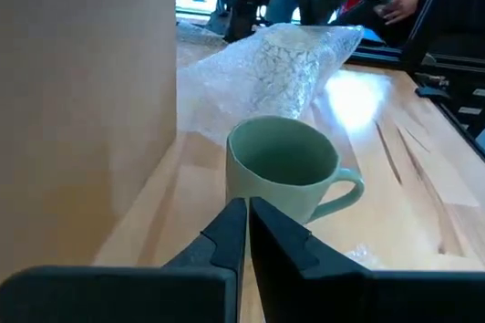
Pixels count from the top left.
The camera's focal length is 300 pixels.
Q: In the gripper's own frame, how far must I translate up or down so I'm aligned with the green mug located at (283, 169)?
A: The gripper should go 1.6 inches down.
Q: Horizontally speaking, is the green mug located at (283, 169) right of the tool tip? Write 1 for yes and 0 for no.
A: 1
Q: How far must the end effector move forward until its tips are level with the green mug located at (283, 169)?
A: Roughly 6.0 inches ahead of the tips.
